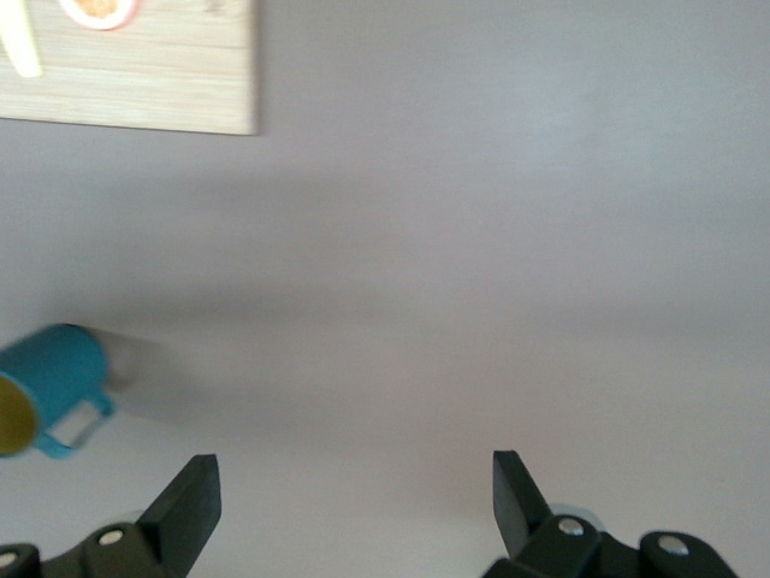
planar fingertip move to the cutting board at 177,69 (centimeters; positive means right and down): (-15.2, -20.9)
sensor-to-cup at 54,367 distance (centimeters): 38.1
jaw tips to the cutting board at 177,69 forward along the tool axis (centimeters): 22.6
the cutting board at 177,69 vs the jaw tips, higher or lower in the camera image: higher
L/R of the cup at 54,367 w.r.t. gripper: left
